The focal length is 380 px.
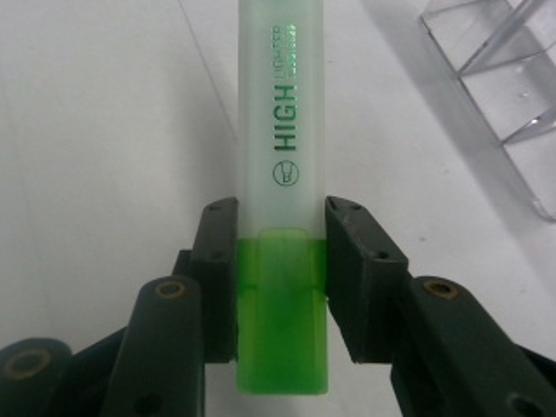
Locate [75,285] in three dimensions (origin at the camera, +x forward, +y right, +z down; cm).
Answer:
(14.0, -7.8, 3.0)

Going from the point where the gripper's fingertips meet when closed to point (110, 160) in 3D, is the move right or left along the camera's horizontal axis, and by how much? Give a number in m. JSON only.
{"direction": "left", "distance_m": 0.072}

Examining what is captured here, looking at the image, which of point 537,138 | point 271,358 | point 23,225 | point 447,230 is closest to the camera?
point 271,358

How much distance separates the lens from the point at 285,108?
0.291ft

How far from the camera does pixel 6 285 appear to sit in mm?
136

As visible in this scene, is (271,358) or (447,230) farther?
(447,230)

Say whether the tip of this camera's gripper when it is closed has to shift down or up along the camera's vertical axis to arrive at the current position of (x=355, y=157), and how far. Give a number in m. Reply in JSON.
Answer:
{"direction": "up", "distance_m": 0.030}

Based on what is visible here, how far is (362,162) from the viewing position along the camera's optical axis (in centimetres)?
17.7

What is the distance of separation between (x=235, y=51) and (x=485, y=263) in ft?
0.498

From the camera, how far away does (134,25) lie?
184mm

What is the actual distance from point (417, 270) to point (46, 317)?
150 mm

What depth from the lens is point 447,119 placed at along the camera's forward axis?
0.192 meters

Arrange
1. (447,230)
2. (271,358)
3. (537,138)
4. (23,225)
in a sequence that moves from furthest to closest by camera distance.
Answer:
(537,138), (447,230), (23,225), (271,358)

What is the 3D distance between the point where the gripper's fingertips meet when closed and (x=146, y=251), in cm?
6.5

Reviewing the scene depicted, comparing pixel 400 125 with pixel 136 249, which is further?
pixel 400 125

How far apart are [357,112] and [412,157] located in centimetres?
3.4

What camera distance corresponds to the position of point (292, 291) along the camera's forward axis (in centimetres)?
8.3

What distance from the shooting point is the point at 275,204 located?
0.281 ft

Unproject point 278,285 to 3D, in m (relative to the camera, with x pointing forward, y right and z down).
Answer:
(0.083, 0.000, 0.017)

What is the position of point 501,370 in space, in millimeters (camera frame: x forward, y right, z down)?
(52, 29, 21)

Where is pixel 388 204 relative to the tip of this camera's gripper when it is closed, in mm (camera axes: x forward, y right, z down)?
(59, 49, -8)

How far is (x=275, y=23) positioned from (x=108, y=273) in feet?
0.359

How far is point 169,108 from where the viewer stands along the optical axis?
6.73 inches

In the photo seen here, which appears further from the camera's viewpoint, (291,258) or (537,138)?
(537,138)

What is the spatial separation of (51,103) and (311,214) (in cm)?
14.3

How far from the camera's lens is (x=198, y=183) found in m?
0.161
